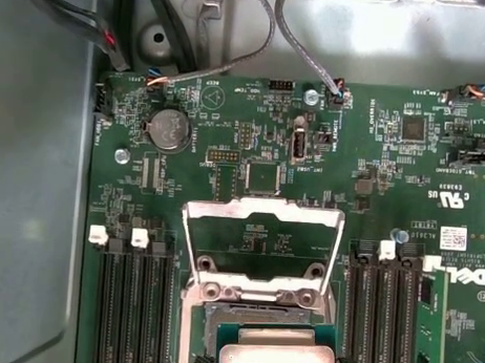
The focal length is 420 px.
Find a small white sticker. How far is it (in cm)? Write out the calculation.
Location: (452, 236)
Opposite edges: (440, 239), (466, 239)
Span in pixels = 466 - 440 = 26 px
Physical span: about 1.3 cm
Depth = focal length * physical span / span in pixels = 420 * 1.3 / 26 = 21.0 cm
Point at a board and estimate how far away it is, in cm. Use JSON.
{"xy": [427, 169], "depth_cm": 20.8}
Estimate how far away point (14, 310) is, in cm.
16.0
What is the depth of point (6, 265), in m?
0.154
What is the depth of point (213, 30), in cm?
23.2
